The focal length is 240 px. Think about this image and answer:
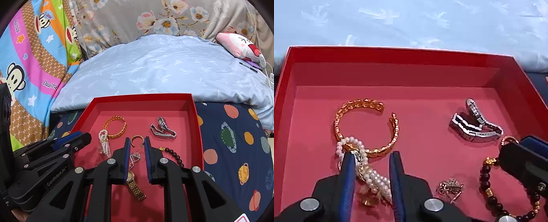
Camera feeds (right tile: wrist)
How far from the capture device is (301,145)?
0.613ft

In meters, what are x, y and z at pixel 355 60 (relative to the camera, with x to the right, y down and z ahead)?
(-0.051, -0.047, 0.219)

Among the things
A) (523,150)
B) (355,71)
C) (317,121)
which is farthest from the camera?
(355,71)

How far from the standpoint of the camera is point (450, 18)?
32.1 cm

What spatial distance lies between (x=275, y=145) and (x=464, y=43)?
9.32 inches

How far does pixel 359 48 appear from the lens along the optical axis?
211 millimetres

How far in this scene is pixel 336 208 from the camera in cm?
7.5

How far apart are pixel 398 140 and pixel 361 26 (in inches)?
5.44

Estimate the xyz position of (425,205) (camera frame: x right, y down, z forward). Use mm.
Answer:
(6, 33, 81)

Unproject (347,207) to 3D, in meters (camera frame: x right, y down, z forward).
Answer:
(-0.021, 0.035, 0.080)

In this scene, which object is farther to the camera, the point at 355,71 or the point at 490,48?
the point at 490,48

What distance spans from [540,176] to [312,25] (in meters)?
0.255

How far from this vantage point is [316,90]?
22.5 cm

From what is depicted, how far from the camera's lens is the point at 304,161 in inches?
7.03

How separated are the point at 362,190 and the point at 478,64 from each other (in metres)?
0.175

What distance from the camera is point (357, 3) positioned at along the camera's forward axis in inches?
11.45

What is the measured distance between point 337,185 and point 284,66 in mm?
132

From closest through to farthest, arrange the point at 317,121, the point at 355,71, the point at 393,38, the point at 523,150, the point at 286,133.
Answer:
the point at 523,150, the point at 286,133, the point at 317,121, the point at 355,71, the point at 393,38

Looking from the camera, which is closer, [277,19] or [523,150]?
[523,150]

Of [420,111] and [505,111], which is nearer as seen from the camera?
[420,111]

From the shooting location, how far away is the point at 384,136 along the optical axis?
0.212 metres

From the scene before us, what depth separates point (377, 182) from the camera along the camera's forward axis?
167 mm

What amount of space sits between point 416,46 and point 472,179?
0.148 meters
